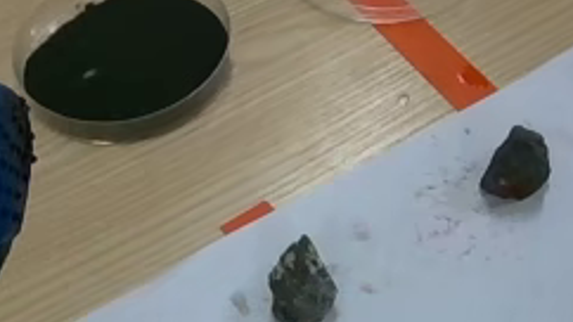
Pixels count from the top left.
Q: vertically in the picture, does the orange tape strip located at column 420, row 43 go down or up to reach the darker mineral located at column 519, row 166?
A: down
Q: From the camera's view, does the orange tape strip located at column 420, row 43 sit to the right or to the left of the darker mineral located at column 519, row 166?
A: left
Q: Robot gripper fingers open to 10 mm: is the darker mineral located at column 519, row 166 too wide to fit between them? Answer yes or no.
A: yes
